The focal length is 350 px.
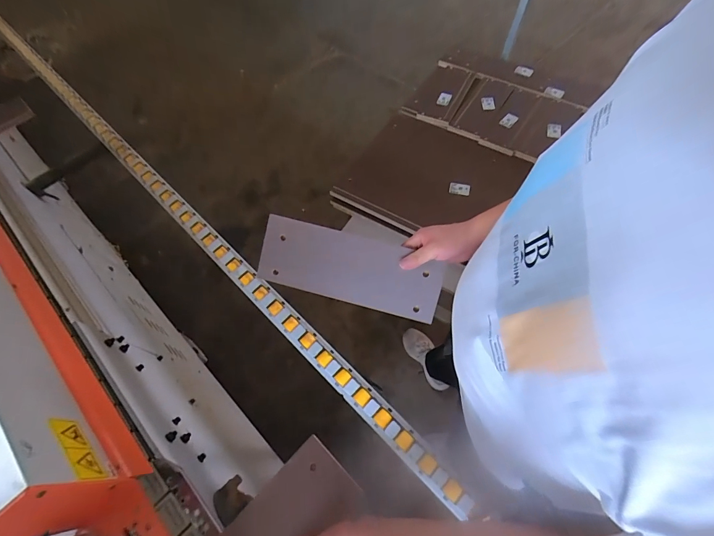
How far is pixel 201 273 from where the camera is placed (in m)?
1.82

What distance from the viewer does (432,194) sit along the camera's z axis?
1.09 meters

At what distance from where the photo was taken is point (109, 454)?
0.52 meters

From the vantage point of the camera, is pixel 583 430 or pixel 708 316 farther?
pixel 583 430

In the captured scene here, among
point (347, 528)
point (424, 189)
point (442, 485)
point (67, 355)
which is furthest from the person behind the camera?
point (424, 189)

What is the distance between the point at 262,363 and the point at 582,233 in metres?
1.37

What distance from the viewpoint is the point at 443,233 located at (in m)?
0.59

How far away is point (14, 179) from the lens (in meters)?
1.32

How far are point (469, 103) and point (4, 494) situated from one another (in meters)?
1.45

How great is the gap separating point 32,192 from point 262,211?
88.5cm

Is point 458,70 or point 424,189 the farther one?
point 458,70

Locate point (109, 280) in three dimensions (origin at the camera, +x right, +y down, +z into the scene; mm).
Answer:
(-899, 46, 1271)

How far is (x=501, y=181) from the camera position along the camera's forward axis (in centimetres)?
112.3

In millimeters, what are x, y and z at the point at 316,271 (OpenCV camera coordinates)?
(-74, 6, 636)

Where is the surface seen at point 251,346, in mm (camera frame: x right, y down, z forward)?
(-439, 326, 1460)

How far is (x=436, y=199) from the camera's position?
1.10 meters

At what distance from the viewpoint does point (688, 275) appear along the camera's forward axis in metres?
0.18

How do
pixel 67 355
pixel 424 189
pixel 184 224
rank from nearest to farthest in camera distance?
1. pixel 67 355
2. pixel 184 224
3. pixel 424 189

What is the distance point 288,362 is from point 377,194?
0.80 metres

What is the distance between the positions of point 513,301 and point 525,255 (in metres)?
0.04

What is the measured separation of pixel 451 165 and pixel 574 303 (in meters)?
0.92

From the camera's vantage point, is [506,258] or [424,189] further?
[424,189]

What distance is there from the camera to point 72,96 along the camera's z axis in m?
1.20
